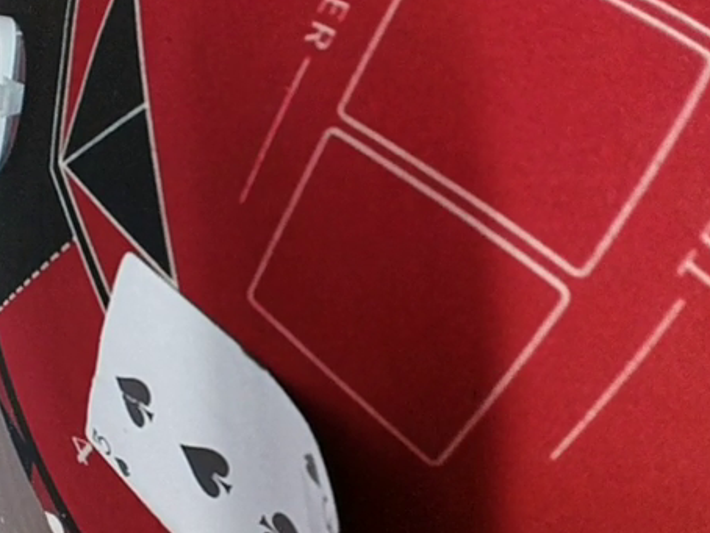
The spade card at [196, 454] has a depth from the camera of 0.11 m.
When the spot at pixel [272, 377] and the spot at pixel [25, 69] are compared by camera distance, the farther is the spot at pixel [25, 69].
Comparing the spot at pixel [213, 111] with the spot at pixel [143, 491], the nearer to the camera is the spot at pixel [213, 111].
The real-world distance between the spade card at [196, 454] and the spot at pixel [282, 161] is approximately 0.07 m.
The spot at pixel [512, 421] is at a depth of 0.07 m.
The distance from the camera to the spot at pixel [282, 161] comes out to 0.09 m.
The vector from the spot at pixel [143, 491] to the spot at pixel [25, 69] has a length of 0.13 m.
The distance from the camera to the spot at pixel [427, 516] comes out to 0.08 m.
